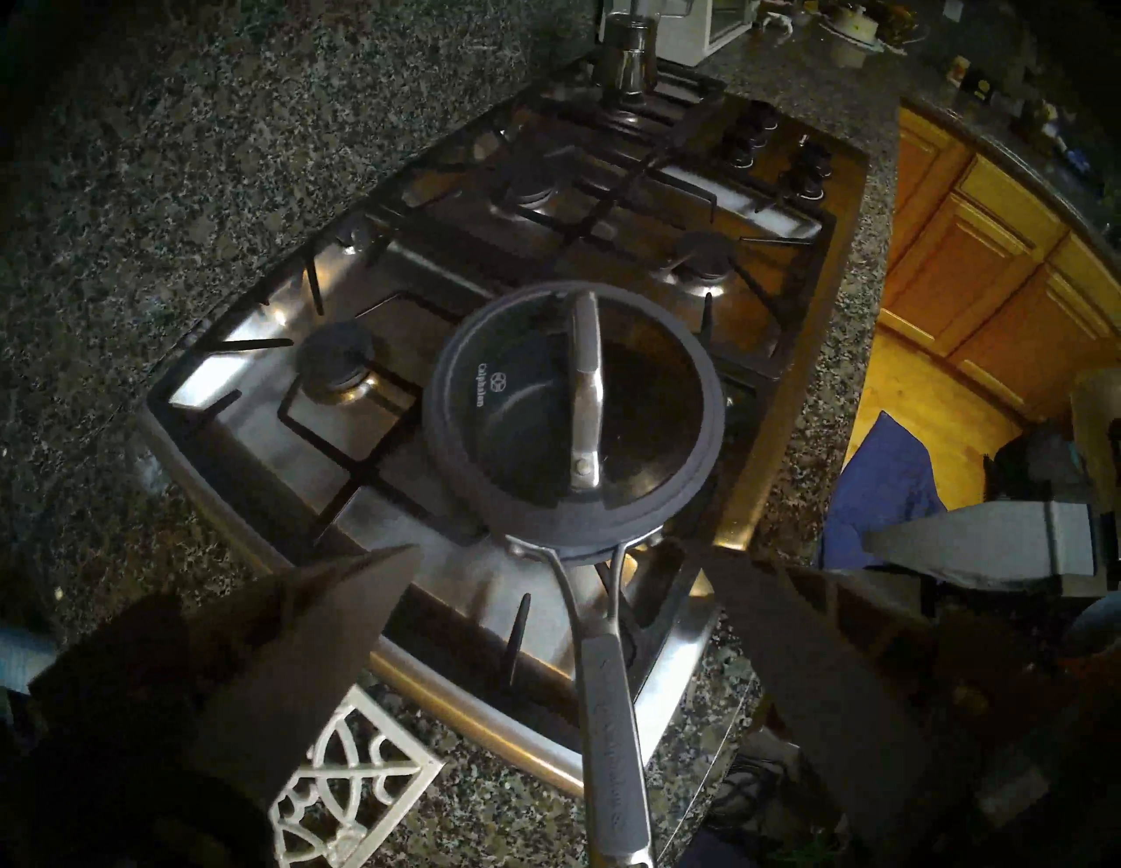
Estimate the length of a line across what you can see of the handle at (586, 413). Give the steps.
Actual span ≈ 8.6 cm
Edges: (586, 291), (586, 490)
Span in pixels = 490 - 291 = 199 px
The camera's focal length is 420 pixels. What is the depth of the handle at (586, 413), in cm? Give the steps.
Depth = focal length × actual span / span in pixels = 420 × 8.6 / 199 = 18.2 cm
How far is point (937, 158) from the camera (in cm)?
94.1
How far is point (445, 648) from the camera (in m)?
0.257
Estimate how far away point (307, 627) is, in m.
0.070
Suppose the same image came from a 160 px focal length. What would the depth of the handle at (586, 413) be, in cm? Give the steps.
Depth = focal length × actual span / span in pixels = 160 × 8.6 / 199 = 6.9 cm
